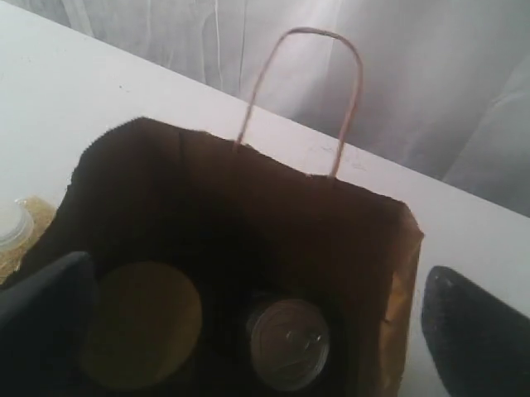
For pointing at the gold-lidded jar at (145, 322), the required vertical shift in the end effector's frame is down.
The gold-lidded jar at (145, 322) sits 19 cm from the gripper's fingertips.
